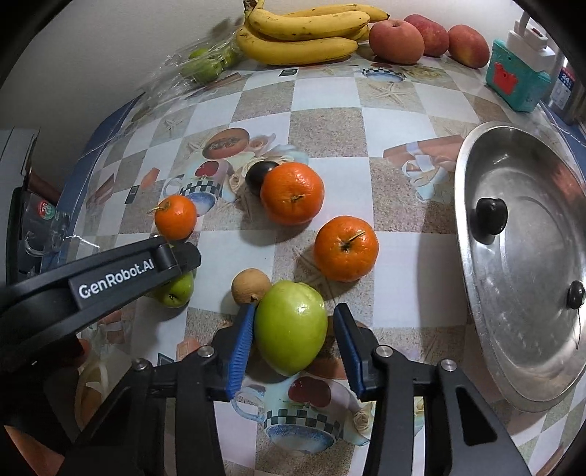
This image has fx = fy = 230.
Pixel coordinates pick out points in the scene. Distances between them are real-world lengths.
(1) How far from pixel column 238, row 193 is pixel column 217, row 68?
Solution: 0.244 meters
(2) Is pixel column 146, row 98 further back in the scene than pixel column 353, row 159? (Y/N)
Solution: Y
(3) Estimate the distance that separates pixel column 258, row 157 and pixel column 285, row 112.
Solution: 0.060 meters
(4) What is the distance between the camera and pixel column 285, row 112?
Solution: 0.188 meters
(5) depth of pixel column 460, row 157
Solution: 0.106 meters
